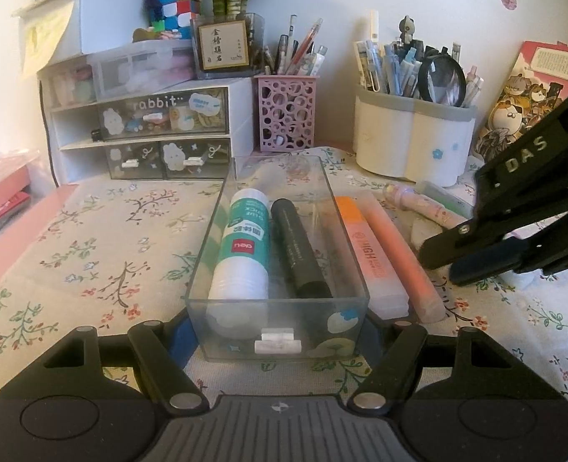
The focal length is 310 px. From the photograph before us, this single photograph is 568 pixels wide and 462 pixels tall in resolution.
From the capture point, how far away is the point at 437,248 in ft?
0.503

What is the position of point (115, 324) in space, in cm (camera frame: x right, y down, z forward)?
(-9.4, 5.2, 15.0)

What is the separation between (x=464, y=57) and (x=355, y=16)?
0.168 metres

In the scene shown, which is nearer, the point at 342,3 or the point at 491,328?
the point at 491,328

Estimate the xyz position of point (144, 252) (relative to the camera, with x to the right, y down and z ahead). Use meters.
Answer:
(-0.098, 0.015, 0.204)

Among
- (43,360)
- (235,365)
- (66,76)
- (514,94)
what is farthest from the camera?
(514,94)

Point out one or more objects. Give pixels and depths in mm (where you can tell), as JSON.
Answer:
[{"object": "clear plastic box", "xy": [277, 310]}, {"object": "pink highlighter", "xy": [403, 255], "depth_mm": 187}, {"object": "pink mesh cup", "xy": [285, 112]}, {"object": "teal glue stick", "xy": [243, 243], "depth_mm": 165}, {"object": "floral cloth", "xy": [84, 255], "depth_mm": 200}, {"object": "black marker", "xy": [299, 250], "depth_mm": 163}]

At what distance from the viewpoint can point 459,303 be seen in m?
0.166

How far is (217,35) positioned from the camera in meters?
0.293

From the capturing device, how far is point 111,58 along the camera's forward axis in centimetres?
22.3

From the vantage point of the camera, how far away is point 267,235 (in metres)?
0.182

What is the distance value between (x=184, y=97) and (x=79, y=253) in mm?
164

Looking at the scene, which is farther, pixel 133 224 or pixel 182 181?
pixel 182 181

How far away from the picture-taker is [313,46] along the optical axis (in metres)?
0.322

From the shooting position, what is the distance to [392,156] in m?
0.299

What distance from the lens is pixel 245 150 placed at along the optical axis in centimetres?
34.2

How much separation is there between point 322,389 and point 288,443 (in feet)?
0.279

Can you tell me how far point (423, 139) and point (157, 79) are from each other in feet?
0.878
